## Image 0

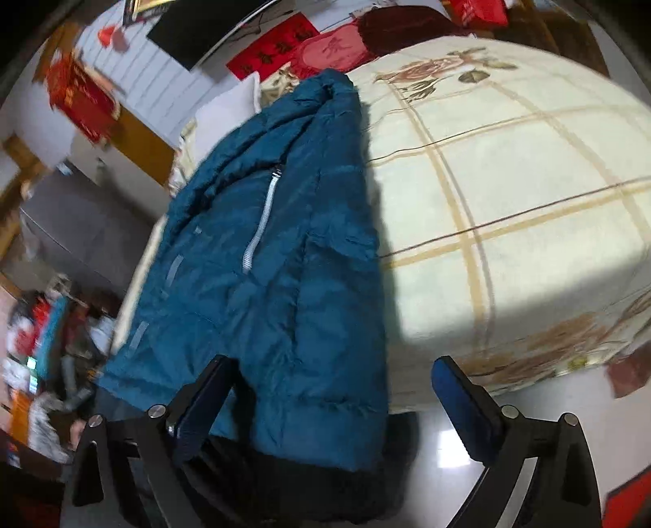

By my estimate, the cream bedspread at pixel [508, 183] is 10.6 cm from the camera.
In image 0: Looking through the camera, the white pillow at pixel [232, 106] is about 81.8 cm away.
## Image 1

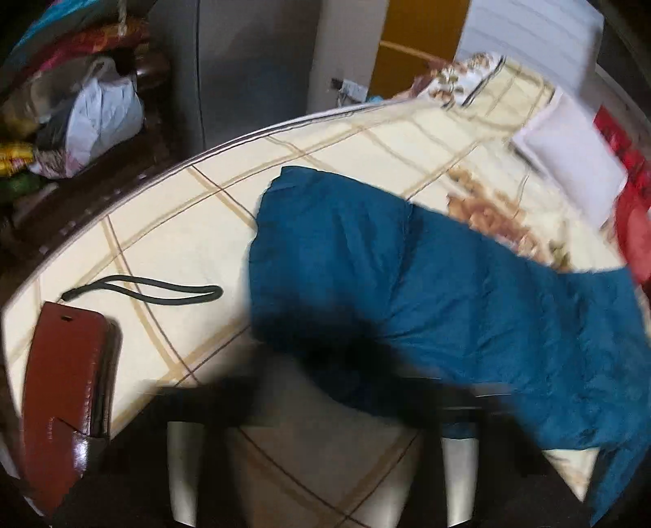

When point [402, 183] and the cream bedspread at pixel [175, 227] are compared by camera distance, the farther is point [402, 183].
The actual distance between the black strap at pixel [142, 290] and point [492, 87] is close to 88.9 cm.
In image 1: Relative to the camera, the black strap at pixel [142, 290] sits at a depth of 12.2 cm.
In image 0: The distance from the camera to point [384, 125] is 21.5 cm.
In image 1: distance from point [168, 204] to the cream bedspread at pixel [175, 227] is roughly 3.0 cm
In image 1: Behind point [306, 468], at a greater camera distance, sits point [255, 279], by 4.0 cm.
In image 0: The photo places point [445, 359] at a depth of 8.7 cm.
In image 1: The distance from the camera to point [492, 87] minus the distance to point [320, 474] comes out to 38.0 cm.
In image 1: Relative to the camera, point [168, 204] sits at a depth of 16.7 cm.
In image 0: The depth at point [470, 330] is 9.1 cm.
